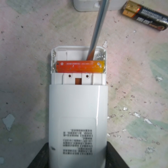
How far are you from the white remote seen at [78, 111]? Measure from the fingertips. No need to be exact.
Around 0.04 m, I'd say.
